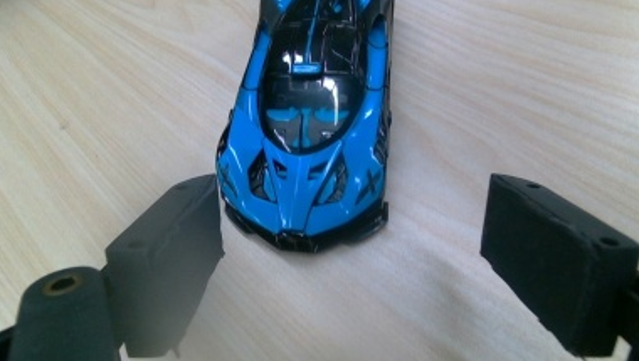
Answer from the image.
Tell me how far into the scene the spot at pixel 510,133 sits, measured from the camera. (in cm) 15.7 centimeters
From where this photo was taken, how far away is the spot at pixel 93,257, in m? 0.158 meters
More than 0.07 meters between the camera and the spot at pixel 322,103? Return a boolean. true
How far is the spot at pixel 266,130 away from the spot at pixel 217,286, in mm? 65 millimeters
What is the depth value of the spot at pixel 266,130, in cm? 14.6 centimeters
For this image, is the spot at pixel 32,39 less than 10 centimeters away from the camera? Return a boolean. false
